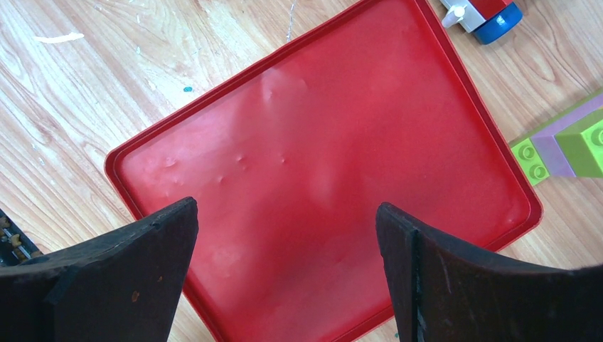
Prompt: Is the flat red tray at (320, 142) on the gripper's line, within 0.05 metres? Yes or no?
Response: Yes.

